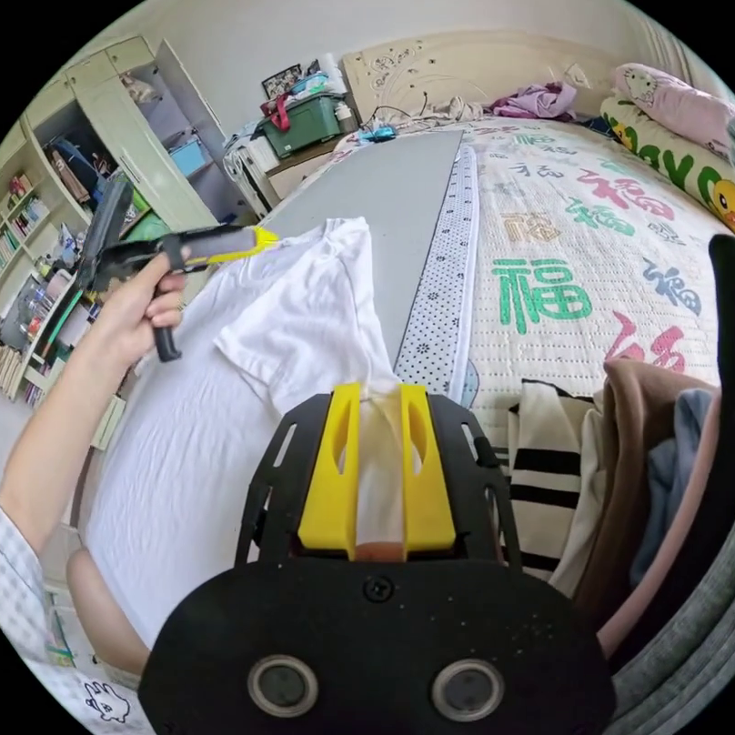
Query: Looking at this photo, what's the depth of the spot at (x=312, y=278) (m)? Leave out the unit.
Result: 0.332
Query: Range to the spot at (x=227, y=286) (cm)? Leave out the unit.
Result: 45.4
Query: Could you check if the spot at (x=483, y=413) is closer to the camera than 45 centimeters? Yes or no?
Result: yes
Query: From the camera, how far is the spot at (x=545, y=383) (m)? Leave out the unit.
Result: 0.159
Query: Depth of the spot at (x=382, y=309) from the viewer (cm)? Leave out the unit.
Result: 26.6
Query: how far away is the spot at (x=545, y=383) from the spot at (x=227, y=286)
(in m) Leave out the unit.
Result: 0.530
